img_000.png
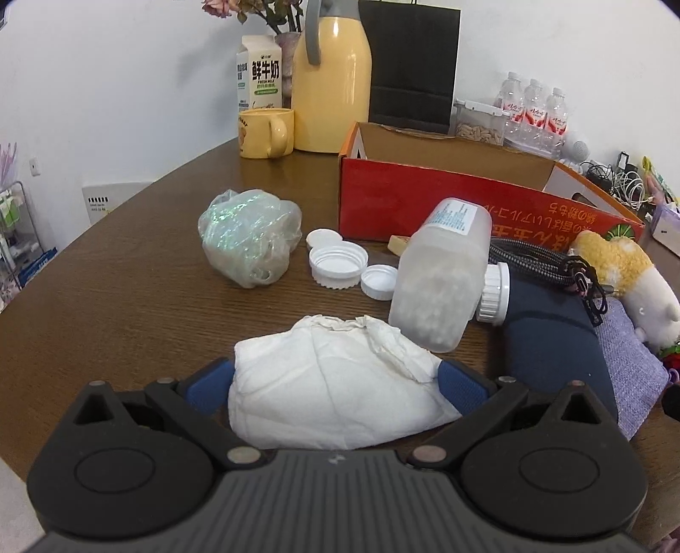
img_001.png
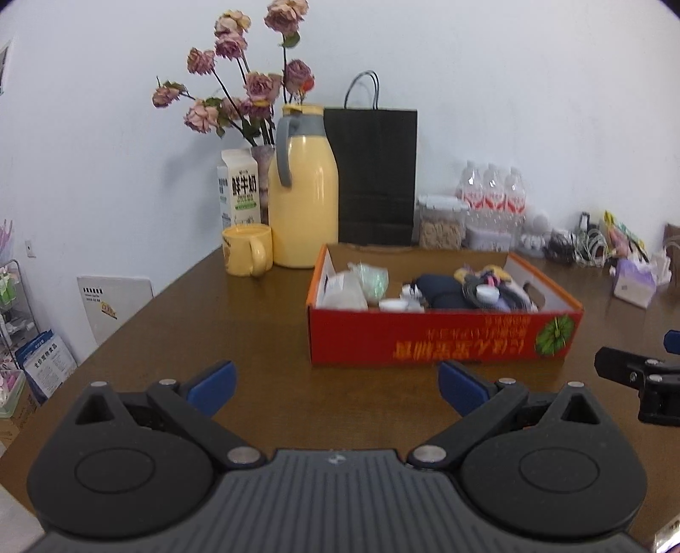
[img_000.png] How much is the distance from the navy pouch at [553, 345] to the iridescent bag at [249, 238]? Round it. A straight line from the navy pouch at [553, 345] to the iridescent bag at [249, 238] would be 18cm long.
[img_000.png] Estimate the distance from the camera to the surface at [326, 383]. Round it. Looking through the camera, the surface at [326, 383] is about 12cm away.
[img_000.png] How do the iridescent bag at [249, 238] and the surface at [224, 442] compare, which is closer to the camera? Between the surface at [224, 442] and the iridescent bag at [249, 238], the nearer to the camera turns out to be the surface at [224, 442].
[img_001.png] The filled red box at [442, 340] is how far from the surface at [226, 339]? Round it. Taking depth into account, the surface at [226, 339] and the filled red box at [442, 340] are 26cm apart.
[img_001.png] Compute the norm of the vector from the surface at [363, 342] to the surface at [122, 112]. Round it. As the crow flies, the surface at [363, 342] to the surface at [122, 112] is 103cm.
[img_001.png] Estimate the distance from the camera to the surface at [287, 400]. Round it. The surface at [287, 400] has a depth from the camera of 28cm.
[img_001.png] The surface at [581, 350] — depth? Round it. The surface at [581, 350] appears at a camera distance of 34cm.
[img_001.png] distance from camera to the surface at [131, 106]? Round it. The surface at [131, 106] has a depth from the camera of 72cm.
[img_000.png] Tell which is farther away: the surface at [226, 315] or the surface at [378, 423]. Of the surface at [226, 315] and the surface at [378, 423], the more remote from the camera is the surface at [226, 315].
